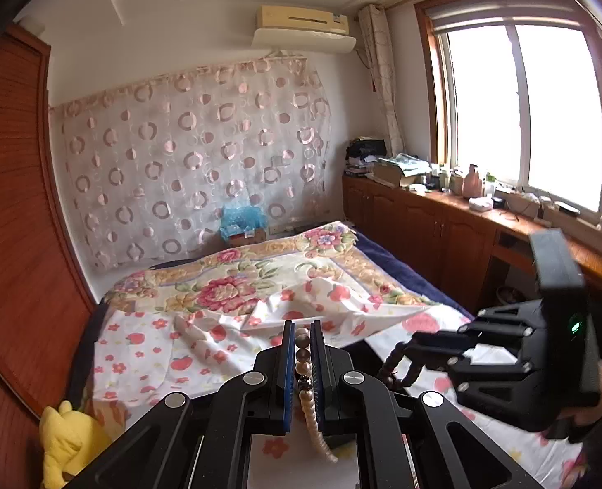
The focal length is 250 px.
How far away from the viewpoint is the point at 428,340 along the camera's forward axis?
19.0 centimetres

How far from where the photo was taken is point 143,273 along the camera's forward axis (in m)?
1.21

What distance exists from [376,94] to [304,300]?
1990 millimetres

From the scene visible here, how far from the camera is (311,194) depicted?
222.3 cm

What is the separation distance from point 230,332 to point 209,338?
81 millimetres

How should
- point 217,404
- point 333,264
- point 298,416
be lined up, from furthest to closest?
point 333,264, point 298,416, point 217,404

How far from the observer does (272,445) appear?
26.2 centimetres

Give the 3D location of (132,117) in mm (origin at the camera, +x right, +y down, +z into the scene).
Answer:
(-1264, -993, 1427)

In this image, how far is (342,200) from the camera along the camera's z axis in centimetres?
240.5

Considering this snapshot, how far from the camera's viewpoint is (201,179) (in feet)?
6.07

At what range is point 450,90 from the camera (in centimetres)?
148.3

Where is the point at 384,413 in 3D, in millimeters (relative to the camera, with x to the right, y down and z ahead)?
(23, 47, 56)

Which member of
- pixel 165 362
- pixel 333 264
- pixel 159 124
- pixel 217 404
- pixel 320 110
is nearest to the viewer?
pixel 217 404

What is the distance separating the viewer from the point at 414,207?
5.253ft

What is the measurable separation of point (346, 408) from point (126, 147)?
2112mm

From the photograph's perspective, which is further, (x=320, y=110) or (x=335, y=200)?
(x=335, y=200)

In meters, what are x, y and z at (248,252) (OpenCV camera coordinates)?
(-0.290, 0.043, 1.398)

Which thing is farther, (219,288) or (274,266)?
(274,266)

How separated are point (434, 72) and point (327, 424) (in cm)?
222.3

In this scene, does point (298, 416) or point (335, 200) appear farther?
point (335, 200)

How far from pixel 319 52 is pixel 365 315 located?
222.1 cm

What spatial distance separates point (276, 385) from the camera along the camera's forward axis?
7.4cm
